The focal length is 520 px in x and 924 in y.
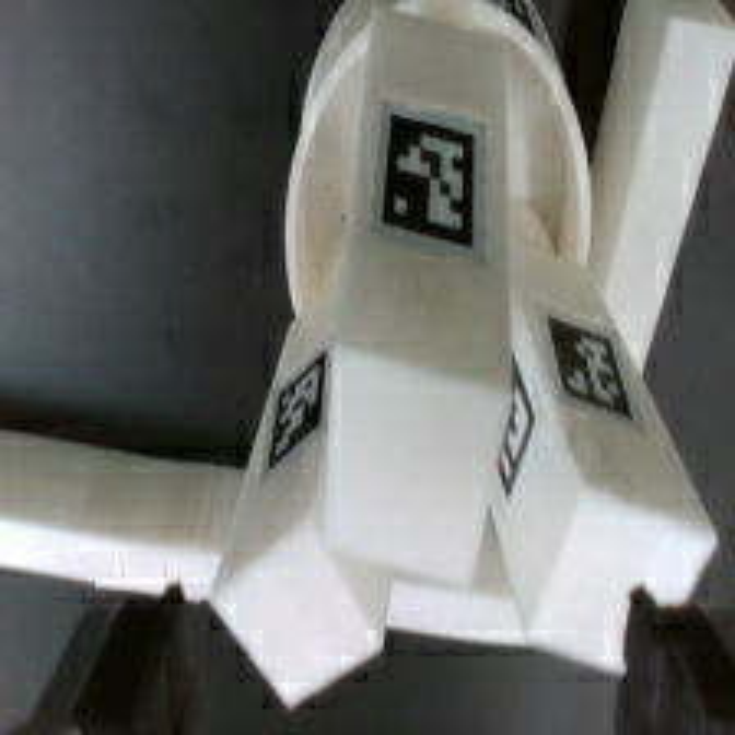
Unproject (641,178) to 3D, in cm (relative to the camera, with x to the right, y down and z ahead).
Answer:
(8.4, -3.2, 16.2)

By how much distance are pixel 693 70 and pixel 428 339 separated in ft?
0.330

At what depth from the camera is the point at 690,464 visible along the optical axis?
247mm

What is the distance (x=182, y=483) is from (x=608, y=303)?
193 millimetres

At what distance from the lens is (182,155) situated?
0.198 meters

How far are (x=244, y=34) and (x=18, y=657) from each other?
0.283m

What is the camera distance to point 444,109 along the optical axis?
0.428 ft

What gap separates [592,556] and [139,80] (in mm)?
173

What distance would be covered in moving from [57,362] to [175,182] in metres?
0.085

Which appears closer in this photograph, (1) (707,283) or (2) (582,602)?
(2) (582,602)

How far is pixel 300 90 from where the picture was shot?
187 mm

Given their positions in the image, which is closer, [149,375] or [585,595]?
[585,595]

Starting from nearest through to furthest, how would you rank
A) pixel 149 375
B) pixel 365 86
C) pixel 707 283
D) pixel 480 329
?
pixel 480 329 → pixel 365 86 → pixel 707 283 → pixel 149 375

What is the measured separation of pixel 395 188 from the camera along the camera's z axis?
12.1 centimetres

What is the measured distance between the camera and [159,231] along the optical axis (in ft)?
0.689

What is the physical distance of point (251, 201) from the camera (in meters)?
0.204

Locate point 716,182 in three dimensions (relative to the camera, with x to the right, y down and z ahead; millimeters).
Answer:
(129, -38, 194)

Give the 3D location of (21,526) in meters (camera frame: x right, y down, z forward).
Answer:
(-0.159, 0.042, 0.234)

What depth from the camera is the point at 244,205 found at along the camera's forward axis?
0.671ft

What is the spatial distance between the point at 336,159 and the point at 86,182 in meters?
0.099

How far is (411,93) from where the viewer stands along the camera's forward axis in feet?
0.431

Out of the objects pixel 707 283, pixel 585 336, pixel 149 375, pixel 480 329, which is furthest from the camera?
pixel 149 375

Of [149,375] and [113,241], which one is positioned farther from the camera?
[149,375]
